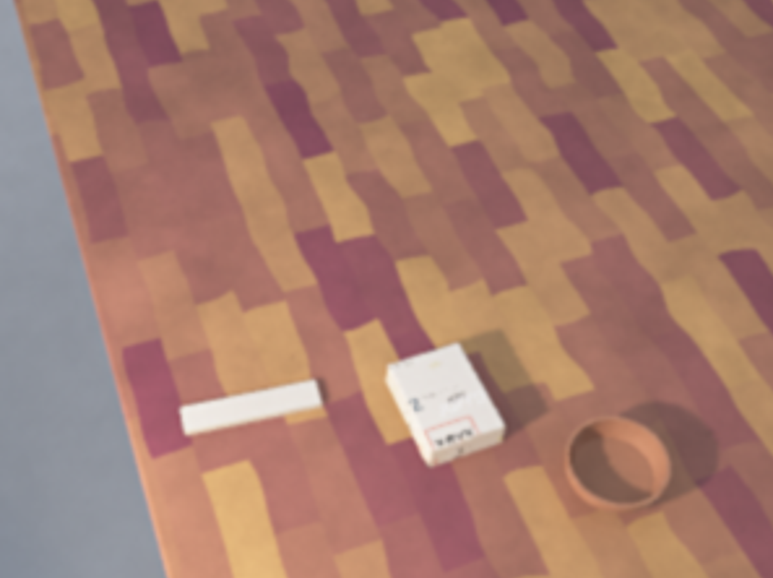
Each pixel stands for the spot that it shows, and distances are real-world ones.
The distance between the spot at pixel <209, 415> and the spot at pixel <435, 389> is 13.7 centimetres.
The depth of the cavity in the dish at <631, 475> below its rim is 1.4 centimetres.
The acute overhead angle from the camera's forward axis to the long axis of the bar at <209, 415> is 73 degrees.
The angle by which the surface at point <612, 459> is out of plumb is 90 degrees.
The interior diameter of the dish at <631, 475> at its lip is 5.6 centimetres.
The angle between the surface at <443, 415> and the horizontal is 0 degrees.
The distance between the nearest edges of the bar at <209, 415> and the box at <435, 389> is 4.4 centimetres.
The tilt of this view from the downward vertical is 40 degrees.
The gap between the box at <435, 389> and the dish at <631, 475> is 3.7 centimetres.
